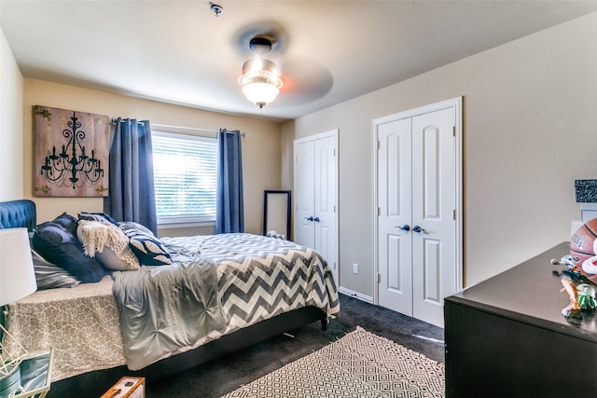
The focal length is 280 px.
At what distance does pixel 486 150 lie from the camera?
2.47 meters

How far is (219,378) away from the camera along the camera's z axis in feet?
6.66

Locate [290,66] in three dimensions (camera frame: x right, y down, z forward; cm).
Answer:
(-7, -125, 266)

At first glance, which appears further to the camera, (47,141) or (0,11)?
(47,141)

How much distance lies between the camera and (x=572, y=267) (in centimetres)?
115

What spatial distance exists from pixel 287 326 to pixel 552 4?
9.93 feet

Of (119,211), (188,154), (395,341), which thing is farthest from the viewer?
(188,154)

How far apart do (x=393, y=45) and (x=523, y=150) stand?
135cm

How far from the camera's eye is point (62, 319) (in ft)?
5.17

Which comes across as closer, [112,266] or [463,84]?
[112,266]

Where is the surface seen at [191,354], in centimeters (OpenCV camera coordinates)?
(-75, 110, 199)

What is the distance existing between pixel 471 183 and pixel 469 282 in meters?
0.92

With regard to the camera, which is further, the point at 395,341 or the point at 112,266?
the point at 395,341

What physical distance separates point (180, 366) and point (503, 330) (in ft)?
6.49

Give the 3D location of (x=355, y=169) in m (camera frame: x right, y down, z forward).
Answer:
(0.74, -0.38, 3.62)

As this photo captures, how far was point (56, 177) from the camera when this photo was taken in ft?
9.87

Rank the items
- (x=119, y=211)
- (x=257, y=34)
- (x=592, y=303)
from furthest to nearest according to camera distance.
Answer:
(x=119, y=211) > (x=257, y=34) > (x=592, y=303)

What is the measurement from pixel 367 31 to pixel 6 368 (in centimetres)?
282

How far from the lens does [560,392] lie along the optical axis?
2.23 ft

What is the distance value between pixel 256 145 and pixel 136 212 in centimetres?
204

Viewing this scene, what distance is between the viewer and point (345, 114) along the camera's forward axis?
374cm

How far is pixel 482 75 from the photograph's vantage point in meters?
2.47

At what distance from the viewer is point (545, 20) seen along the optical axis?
201 cm
